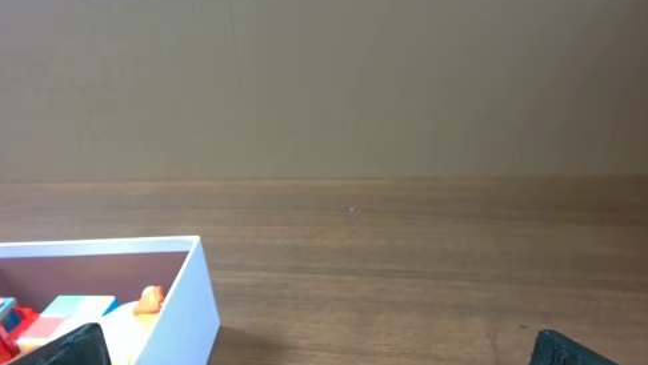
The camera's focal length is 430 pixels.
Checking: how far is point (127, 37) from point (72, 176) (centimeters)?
26.0 cm
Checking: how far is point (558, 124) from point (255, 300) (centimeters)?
44.1 cm
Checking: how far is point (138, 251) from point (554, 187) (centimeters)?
50.9 cm
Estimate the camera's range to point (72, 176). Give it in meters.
0.701 m
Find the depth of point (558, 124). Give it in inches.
22.0 in
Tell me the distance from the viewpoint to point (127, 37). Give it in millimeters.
586 mm
